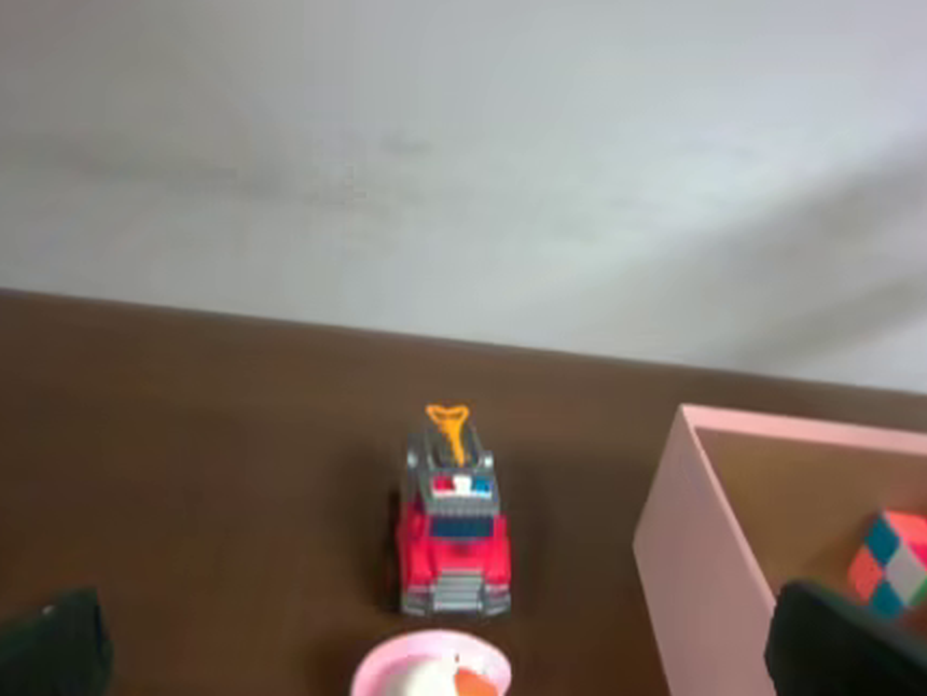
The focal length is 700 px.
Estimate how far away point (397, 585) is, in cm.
37.3
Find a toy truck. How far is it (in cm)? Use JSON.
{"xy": [453, 524], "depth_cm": 33.7}
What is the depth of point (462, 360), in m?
0.622
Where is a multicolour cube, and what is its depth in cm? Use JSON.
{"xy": [923, 554], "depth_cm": 36.9}
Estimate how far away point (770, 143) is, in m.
0.564
